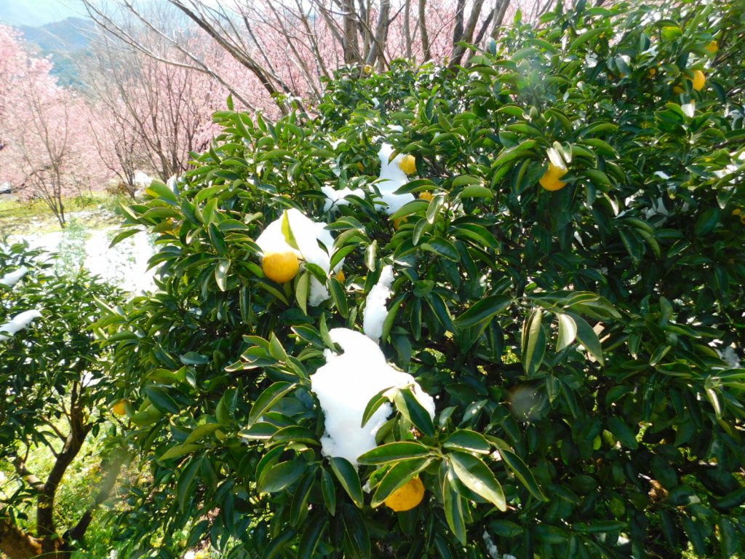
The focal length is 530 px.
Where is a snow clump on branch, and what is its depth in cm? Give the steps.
Pixel: (355, 394)
Endpoints: (348, 459), (364, 335)
Apparent size = sqrt((364 - 348)^2 + (459 - 335)^2) = 125 px
Actual size: about 24.1 cm
Distance = focal length * actual size / apparent size = 530 * 24.1 / 125 = 102.2 cm
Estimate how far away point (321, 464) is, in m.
0.980
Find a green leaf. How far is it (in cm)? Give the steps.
Pixel: (393, 453)
Endpoints: (357, 459), (428, 448)
Apparent size = sqrt((428 - 357)^2 + (459 - 448)^2) = 72 px
Actual size: about 11.2 cm
Distance = focal length * actual size / apparent size = 530 * 11.2 / 72 = 82.4 cm
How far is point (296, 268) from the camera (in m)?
1.248
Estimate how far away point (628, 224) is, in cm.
135.5
